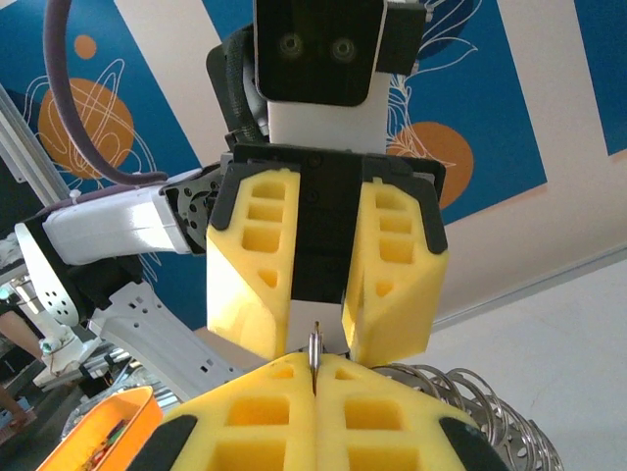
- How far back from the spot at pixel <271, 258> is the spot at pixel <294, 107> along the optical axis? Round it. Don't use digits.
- Five centimetres
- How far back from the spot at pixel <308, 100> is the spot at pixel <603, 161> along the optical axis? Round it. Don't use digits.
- Fifty-one centimetres
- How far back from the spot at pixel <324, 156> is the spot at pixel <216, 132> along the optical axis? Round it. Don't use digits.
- Fifty centimetres
